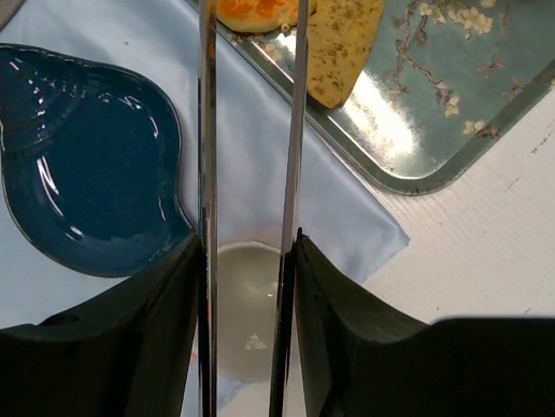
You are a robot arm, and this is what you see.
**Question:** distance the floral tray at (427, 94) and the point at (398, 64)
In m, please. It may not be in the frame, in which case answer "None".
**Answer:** 0.032

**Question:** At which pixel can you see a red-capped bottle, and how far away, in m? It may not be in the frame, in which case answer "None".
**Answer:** None

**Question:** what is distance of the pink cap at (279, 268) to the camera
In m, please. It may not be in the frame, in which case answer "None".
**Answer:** None

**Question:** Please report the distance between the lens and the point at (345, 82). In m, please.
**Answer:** 0.301

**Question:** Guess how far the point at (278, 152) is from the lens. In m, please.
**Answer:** 0.333

